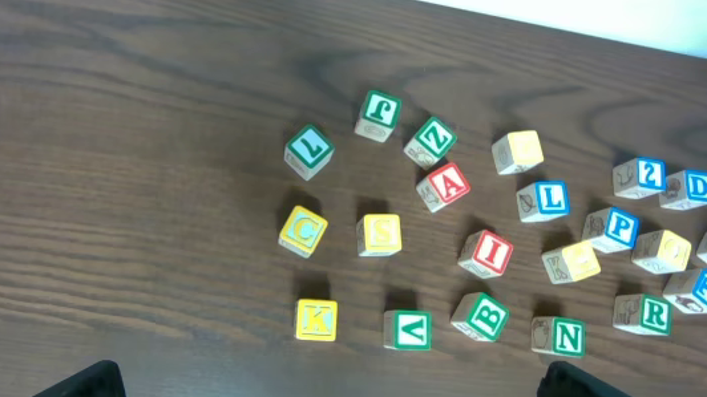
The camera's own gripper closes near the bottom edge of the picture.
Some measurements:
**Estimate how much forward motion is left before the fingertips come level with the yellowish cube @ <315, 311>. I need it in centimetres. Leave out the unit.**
20.0

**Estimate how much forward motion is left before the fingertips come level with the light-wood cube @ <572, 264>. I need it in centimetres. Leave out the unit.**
25.2

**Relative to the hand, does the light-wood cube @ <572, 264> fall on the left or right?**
right

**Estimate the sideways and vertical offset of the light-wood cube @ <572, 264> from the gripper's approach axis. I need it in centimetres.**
right by 21.1; down by 11.5

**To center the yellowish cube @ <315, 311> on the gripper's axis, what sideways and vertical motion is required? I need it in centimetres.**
left by 1.0; down by 12.6

